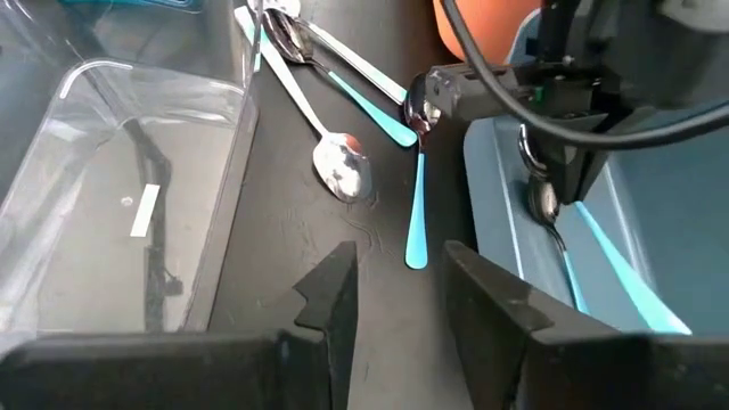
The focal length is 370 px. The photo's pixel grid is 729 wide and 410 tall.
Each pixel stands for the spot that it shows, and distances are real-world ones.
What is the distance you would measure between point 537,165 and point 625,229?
0.451 feet

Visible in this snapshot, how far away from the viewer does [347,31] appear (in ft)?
1.160

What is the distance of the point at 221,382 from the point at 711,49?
0.203 meters

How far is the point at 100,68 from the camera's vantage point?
0.963 ft

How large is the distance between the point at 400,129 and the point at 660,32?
0.193m

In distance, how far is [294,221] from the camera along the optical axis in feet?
0.926

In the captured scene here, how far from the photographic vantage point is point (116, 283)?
0.244 metres

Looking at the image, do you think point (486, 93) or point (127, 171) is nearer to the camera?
point (486, 93)

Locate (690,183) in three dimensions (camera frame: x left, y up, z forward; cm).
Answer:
(-26.4, 1.8, 29.7)

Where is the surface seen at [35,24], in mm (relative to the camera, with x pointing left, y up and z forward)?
(264, 146, 296)

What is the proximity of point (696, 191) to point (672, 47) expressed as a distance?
0.200 m

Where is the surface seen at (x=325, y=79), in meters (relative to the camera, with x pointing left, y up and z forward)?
(0.035, 0.113, 0.331)

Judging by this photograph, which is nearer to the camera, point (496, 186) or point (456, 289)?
point (456, 289)

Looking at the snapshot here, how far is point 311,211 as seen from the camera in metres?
0.287

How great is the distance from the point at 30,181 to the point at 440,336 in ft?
1.017

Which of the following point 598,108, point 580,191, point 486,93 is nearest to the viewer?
point 486,93

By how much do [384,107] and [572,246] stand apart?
20.2 cm

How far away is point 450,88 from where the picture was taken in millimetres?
198

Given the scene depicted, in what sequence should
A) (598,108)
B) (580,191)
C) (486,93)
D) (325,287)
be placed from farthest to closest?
(580,191)
(598,108)
(486,93)
(325,287)

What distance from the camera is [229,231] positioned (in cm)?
26.9

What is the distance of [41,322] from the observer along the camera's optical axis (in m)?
0.229

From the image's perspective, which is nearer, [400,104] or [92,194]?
[92,194]

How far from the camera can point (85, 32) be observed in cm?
30.0
